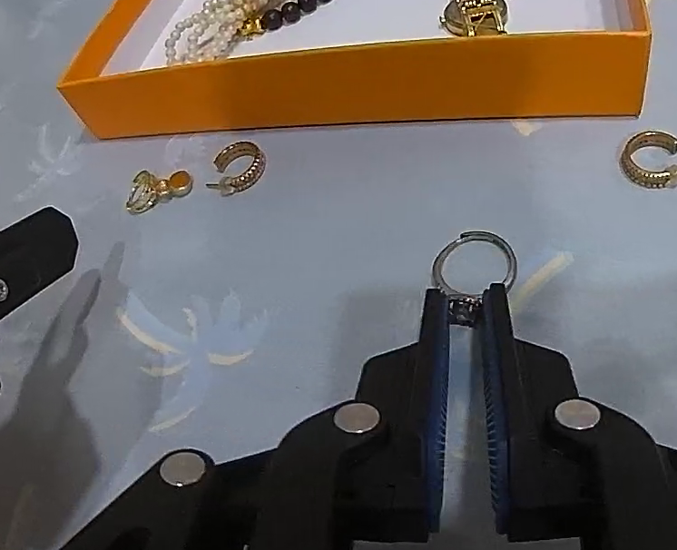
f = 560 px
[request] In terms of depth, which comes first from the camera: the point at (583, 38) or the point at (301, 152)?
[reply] The point at (583, 38).
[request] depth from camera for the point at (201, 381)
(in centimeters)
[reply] Around 14.5 cm.
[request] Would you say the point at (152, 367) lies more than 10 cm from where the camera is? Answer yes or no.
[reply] Yes.
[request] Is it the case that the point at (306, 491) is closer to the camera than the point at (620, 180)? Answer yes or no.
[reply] Yes.
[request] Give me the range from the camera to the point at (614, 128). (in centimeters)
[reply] Around 14.0 cm.
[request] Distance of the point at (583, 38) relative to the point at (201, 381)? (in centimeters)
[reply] Around 13.2 cm.
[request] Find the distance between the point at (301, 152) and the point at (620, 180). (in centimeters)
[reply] Around 9.5 cm.
